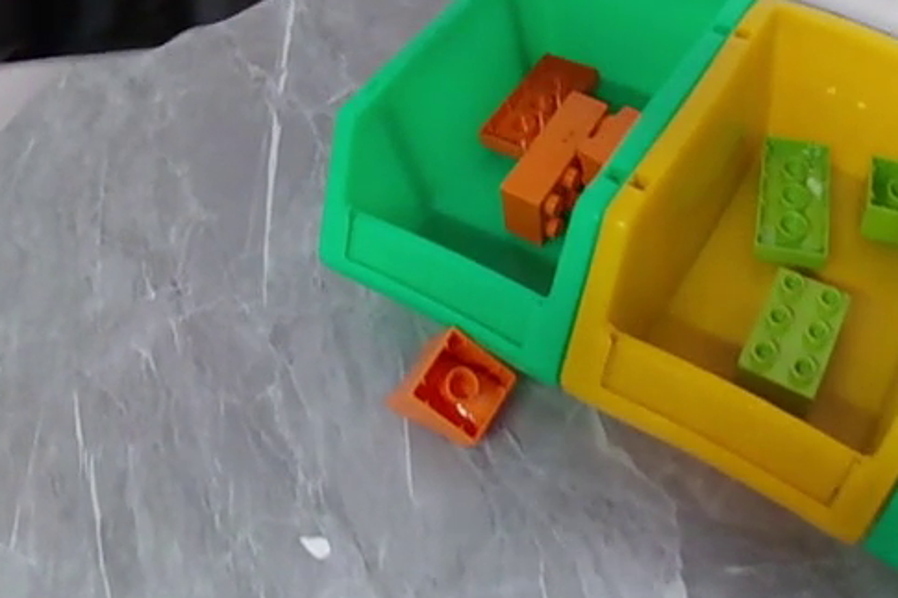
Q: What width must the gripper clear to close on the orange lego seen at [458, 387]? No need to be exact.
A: Approx. 0.04 metres
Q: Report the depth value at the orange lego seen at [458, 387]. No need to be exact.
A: Approx. 0.29 metres
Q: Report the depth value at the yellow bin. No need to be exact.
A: Approx. 0.31 metres
